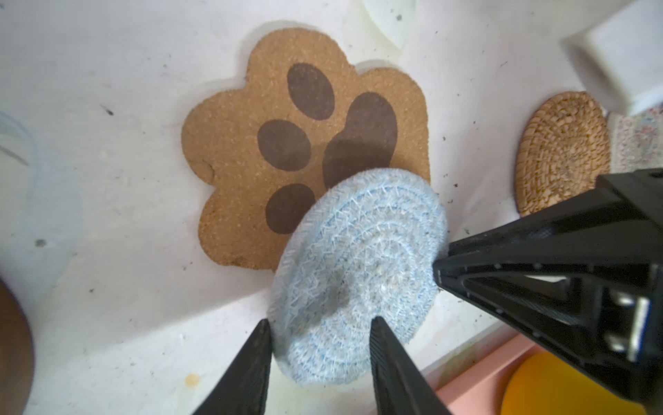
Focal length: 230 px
1. Need depth of the tabletop at column 107, row 305 from the camera. Answer in m. Answer in a sentence.
The distance from the camera to the tabletop at column 107, row 305 is 0.092 m.
2. From the camera, how far is the paw-print coaster at column 305, row 144? Answer in m. Answer in a sentence.
From the viewpoint of this photo, the paw-print coaster at column 305, row 144 is 0.106 m away.
3. how far is it the tabletop at column 107, row 305 to the spot at column 274, row 348
Answer in m. Answer in a sentence.
The straight-line distance between the tabletop at column 107, row 305 and the spot at column 274, row 348 is 0.068 m.
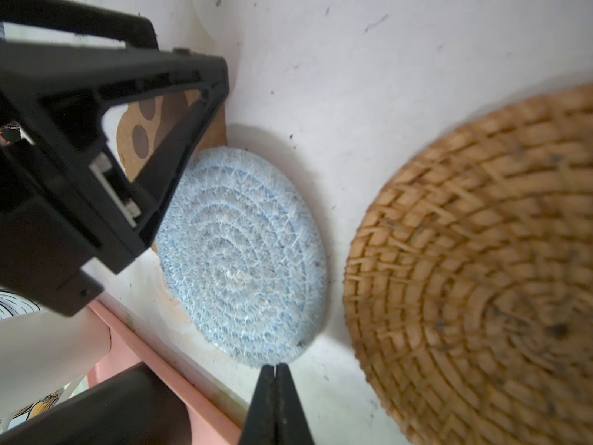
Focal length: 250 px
4. Need depth of the rattan coaster at column 503, row 270 from the camera. Answer in m. Answer in a sentence.
The distance from the camera to the rattan coaster at column 503, row 270 is 0.068 m.
5. From the camera, how far is the grey-blue coaster at column 241, row 265? Answer in m. Answer in a sentence.
From the viewpoint of this photo, the grey-blue coaster at column 241, row 265 is 0.118 m away.
6. how far is it the spot at column 561, row 55 to the grey-blue coaster at column 241, row 265
Answer in m. Answer in a sentence.
The straight-line distance between the spot at column 561, row 55 and the grey-blue coaster at column 241, row 265 is 0.115 m.
